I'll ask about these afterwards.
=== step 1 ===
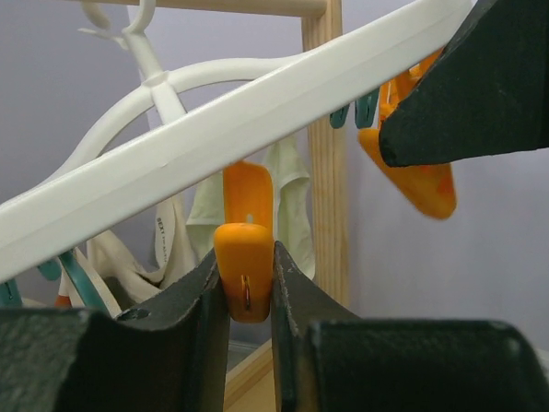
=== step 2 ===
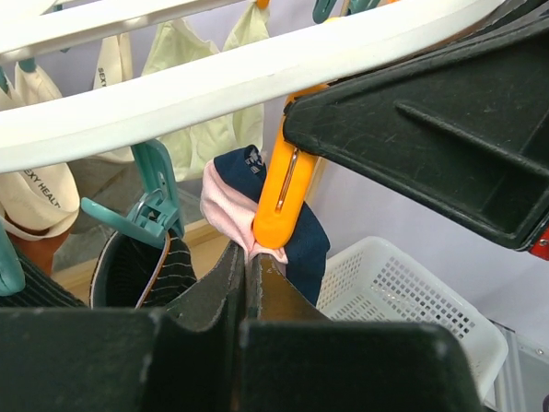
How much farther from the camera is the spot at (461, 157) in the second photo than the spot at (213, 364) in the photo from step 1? 2.4cm
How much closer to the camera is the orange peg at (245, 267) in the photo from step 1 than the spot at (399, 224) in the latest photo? 55.9cm
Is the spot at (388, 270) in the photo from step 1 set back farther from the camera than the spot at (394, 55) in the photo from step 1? yes
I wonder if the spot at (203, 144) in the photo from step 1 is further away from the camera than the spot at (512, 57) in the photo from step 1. no
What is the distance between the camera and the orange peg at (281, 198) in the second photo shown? 12.2cm
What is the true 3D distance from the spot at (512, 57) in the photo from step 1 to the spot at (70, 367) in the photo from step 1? 13.6cm
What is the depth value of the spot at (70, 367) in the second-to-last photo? 3.1cm
